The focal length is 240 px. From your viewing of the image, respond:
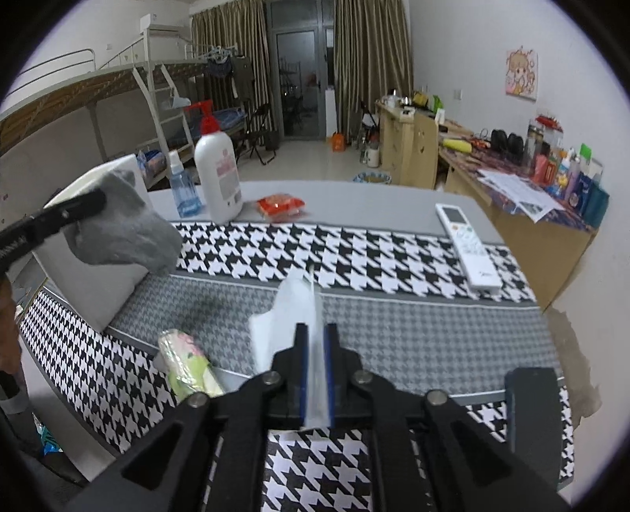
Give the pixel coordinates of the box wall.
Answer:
(78, 283)

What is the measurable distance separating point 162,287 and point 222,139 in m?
0.216

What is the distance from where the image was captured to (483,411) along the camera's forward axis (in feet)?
0.457

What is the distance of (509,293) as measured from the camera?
0.745 ft

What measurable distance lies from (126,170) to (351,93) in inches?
137.47

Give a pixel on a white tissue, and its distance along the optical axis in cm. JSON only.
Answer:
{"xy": [291, 315], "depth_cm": 15.0}

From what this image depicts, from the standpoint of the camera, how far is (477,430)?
0.045 meters

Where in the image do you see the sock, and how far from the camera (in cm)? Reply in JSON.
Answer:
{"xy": [122, 228], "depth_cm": 13.9}

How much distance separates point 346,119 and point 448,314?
348.1 cm

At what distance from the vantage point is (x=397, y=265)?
0.895ft

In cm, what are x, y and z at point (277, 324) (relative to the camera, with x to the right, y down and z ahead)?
(-2.4, 3.6, 15.0)

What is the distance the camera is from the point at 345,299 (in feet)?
0.789

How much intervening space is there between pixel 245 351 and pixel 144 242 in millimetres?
127

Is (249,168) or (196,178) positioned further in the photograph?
(249,168)

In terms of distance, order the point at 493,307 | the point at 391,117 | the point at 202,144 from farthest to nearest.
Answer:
the point at 391,117
the point at 202,144
the point at 493,307

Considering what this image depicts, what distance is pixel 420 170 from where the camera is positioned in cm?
93.4

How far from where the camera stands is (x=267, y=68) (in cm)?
254.0

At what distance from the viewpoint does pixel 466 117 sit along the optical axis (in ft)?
4.190

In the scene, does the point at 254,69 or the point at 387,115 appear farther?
the point at 254,69

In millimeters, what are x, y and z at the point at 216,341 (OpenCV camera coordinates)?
(-93, 69, 207)
